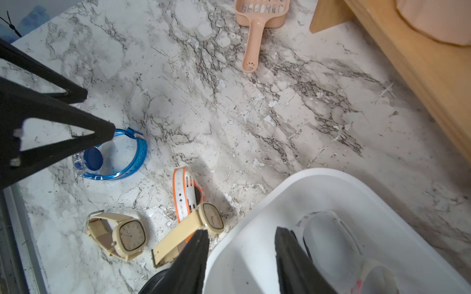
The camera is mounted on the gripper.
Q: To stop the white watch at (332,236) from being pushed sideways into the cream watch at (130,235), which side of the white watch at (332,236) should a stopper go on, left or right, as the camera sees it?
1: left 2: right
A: 1
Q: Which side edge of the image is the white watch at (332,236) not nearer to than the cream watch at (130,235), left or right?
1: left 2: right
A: 1
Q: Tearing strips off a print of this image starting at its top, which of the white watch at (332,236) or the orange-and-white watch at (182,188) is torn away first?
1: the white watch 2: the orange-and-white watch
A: 2
